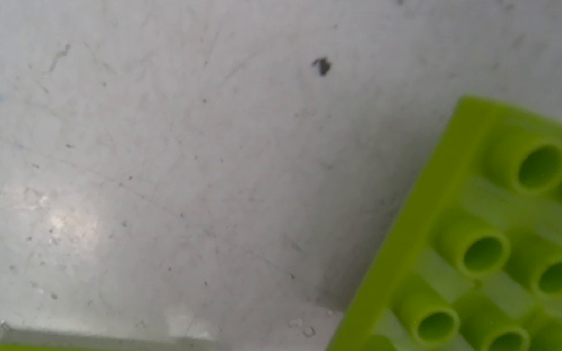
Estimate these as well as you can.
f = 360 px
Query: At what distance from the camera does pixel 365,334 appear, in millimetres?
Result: Around 85 millimetres.
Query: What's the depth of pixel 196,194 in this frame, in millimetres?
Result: The depth is 85 millimetres.
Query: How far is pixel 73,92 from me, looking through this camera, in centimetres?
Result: 7.1 centimetres.
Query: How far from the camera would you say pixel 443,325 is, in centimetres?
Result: 8.3 centimetres.
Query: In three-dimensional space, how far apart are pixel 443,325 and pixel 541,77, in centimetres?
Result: Close to 5.6 centimetres.
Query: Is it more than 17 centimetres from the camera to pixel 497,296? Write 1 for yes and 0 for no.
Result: 0
